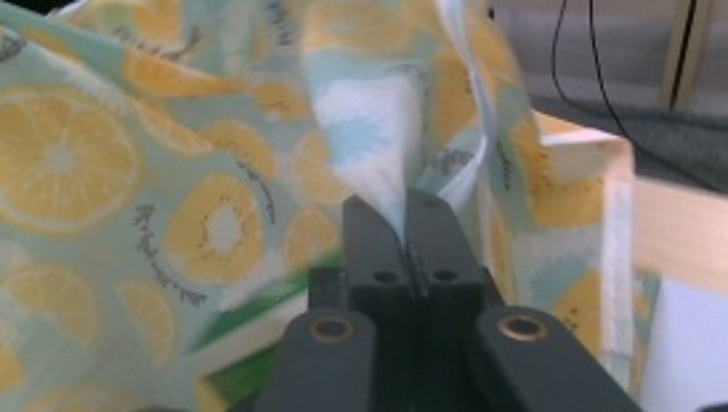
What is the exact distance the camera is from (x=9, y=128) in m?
0.160

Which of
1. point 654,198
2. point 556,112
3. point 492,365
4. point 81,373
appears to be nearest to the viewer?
point 492,365

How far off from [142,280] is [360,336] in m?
0.119

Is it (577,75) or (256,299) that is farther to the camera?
(577,75)

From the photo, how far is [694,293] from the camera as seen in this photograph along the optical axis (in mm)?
339

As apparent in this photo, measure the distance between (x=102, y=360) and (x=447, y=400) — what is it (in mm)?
120

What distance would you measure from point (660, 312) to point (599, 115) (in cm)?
127.7

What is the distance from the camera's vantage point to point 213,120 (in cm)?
18.5

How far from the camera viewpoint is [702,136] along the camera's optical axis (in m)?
1.376

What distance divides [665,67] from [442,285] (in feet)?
5.202

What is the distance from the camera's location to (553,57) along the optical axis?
1.719 m

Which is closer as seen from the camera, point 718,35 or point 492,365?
point 492,365

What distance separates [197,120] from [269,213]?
40 mm

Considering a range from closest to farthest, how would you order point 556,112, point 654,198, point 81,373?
point 81,373 < point 654,198 < point 556,112

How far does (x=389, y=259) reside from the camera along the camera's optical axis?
0.089 m

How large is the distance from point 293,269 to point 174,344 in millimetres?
42

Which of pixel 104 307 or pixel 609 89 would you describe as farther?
pixel 609 89

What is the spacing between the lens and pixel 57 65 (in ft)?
0.549

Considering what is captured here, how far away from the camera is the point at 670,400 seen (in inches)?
11.45

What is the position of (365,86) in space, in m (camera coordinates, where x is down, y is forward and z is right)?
(-0.032, 0.152, 0.000)

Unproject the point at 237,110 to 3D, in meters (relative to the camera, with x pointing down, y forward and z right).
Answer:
(-0.031, 0.183, -0.040)

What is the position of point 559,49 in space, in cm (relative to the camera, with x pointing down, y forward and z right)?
(-46.8, 174.1, 58.0)

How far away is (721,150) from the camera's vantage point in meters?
1.335
